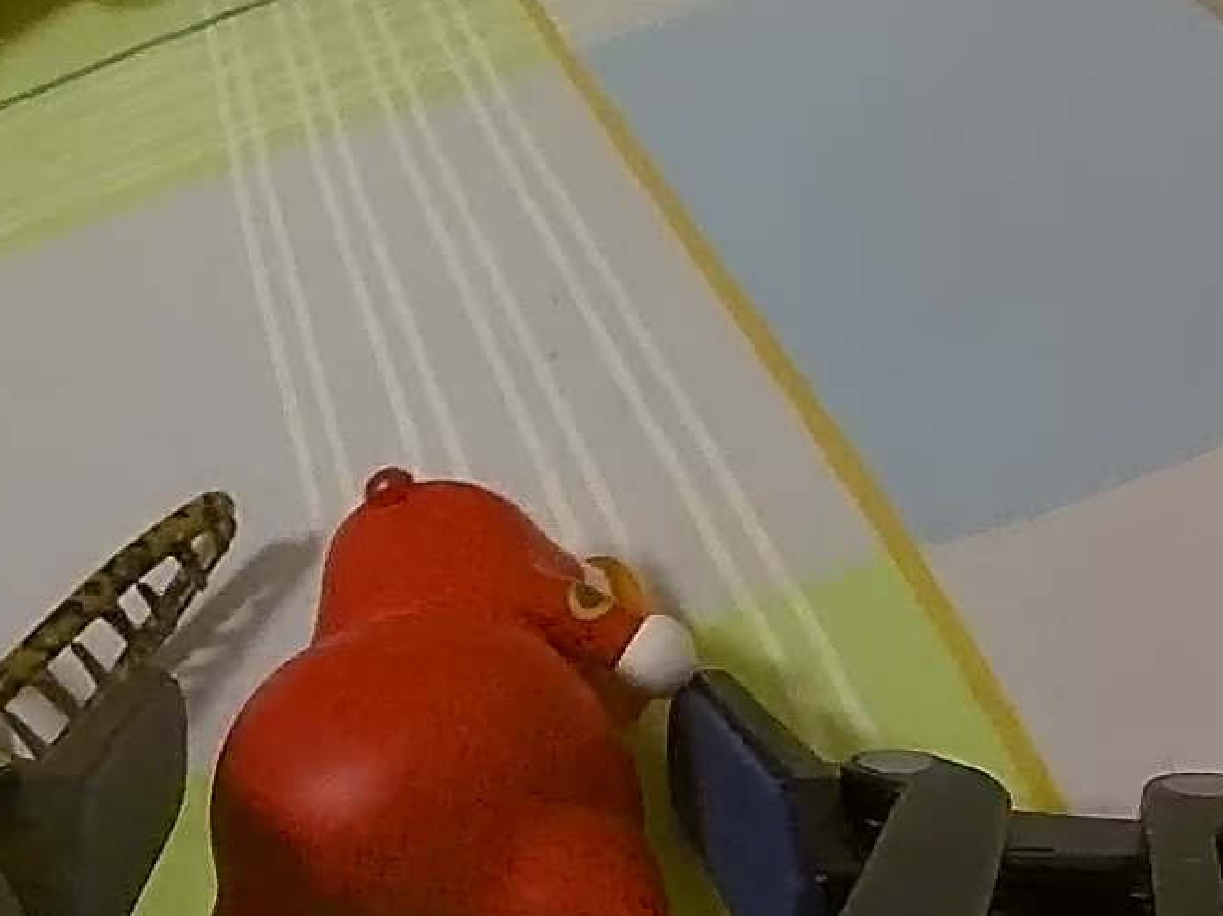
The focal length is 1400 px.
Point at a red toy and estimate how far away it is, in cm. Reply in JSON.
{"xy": [432, 846], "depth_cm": 11.9}
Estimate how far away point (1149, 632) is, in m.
0.158
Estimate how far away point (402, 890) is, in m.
0.118
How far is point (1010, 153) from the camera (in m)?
0.228
